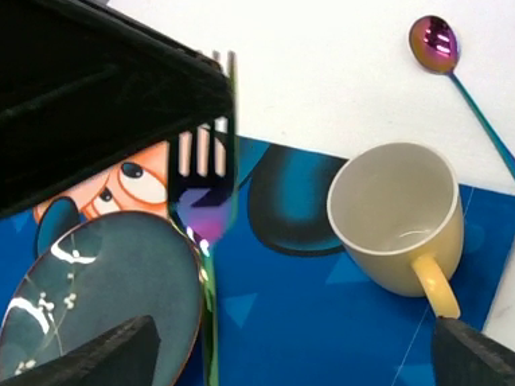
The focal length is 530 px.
From this vantage point, how far off is the plate near (124, 265)? Roughly is fine. -> About 19 inches.
From this vantage point, how far off is the cream mug near (393, 205)? Roughly is fine. -> About 15 inches.
From this vantage point, how far off is the spoon near (434, 46)? Roughly is fine. -> About 18 inches.
From this vantage point, how far off is the fork near (202, 164)? Roughly is fine. -> About 7 inches.
Relative to the hand, does the cream mug near (393, 205) fall on the left or right? -> Right!
